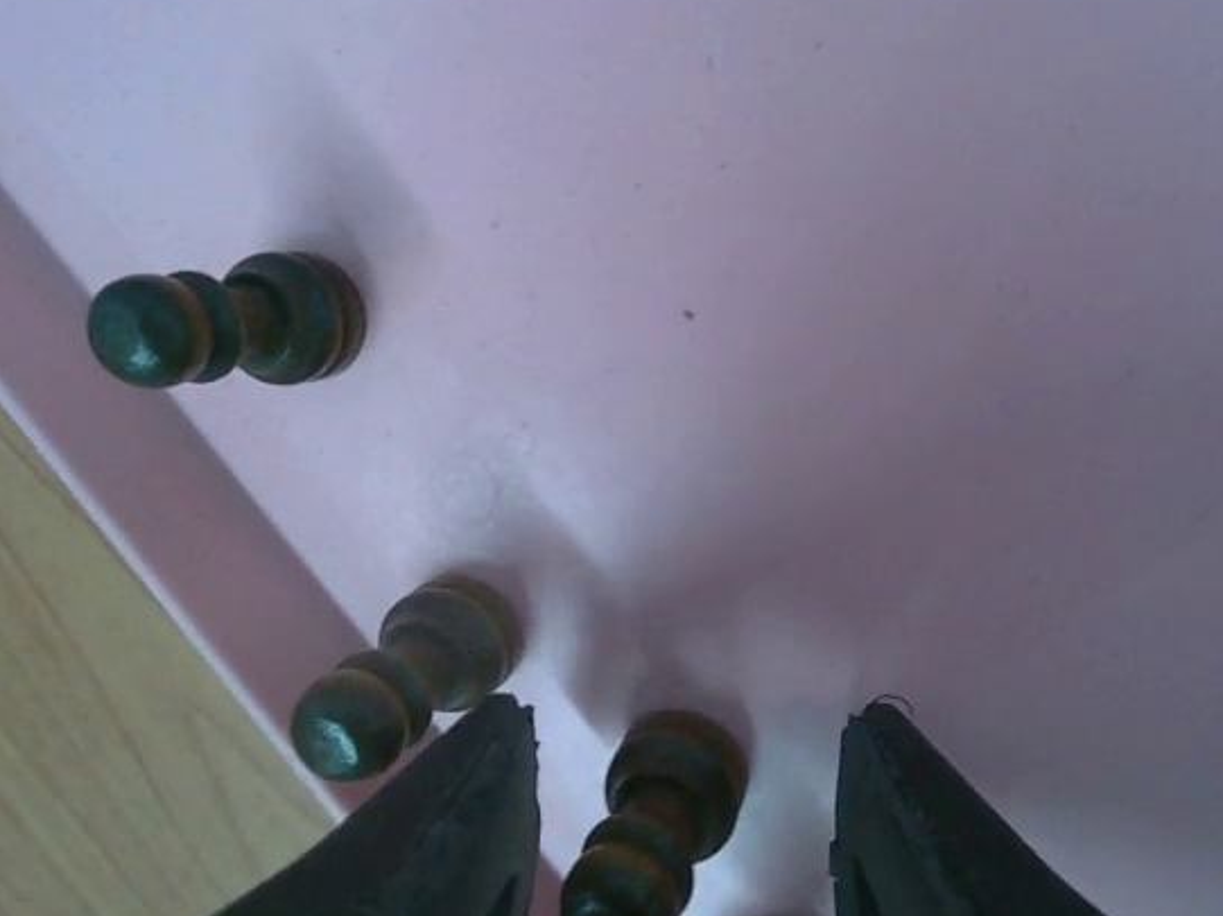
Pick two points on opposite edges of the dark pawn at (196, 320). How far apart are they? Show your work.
Actual span ≈ 2.8 cm
Edge pixels: (88, 324), (362, 316)
Span in pixels = √((362 - 88)² + (324 - 316)²) = 274 px
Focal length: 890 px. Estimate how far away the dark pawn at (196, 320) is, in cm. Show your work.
Distance = focal length · actual span / span in pixels = 890 · 2.8 / 274 = 9.1 cm
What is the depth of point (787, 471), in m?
0.094
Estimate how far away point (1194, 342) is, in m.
0.082
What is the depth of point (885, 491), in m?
0.092
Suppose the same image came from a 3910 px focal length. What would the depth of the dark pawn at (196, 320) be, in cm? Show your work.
Distance = focal length · actual span / span in pixels = 3910 · 2.8 / 274 = 40.0 cm
